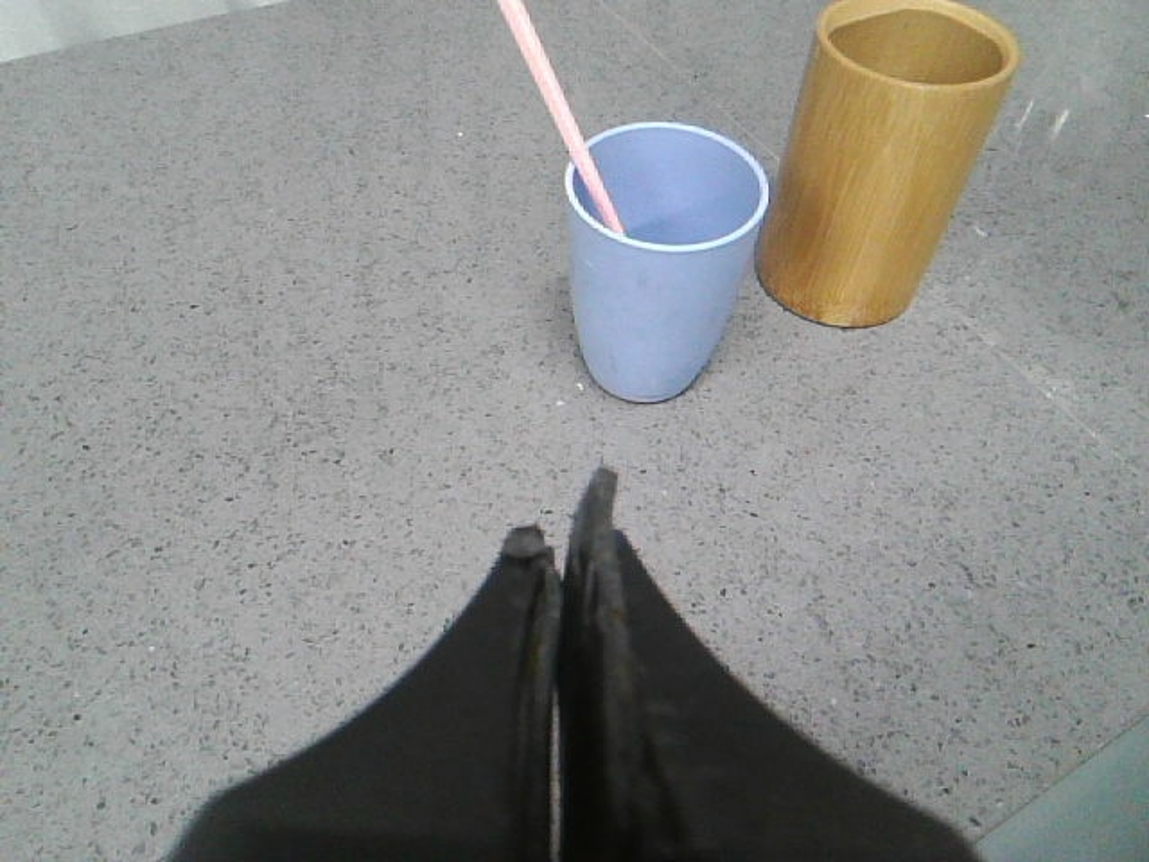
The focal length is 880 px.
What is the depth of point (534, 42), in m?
0.311
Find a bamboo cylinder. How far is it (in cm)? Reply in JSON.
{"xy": [947, 61], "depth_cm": 39.0}
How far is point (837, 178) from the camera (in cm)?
38.2
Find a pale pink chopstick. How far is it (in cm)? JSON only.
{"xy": [561, 115], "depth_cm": 32.7}
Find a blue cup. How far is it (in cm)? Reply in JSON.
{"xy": [652, 288], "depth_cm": 32.9}
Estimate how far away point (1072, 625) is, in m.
0.339
